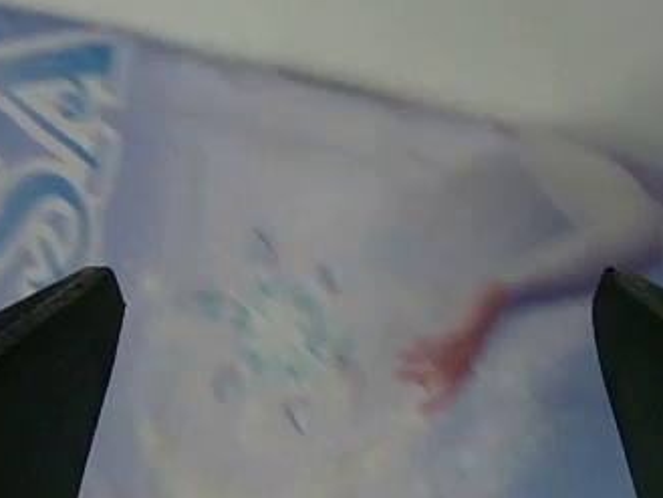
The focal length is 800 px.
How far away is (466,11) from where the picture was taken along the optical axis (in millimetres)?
264

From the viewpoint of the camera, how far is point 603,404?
0.267m

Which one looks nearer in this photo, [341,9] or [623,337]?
[623,337]

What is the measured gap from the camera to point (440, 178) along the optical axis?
0.272 metres

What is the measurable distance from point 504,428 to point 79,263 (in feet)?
0.555

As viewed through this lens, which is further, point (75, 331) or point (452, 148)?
point (452, 148)

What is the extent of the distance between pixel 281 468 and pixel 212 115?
0.131m

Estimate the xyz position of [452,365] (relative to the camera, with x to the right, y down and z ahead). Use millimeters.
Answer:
(42, 40, 278)

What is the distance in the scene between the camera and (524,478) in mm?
276

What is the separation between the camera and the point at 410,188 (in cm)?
27.5

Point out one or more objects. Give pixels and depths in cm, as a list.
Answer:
- printed cloth (321, 400): 29.1 cm

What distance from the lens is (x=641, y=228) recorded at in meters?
0.257

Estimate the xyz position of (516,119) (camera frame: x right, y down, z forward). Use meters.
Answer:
(0.062, -0.043, 0.263)

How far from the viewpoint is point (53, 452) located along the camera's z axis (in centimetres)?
12.3

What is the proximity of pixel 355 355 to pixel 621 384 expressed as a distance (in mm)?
158

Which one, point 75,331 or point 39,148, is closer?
point 75,331

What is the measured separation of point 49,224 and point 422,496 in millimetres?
173

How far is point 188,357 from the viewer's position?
0.302m
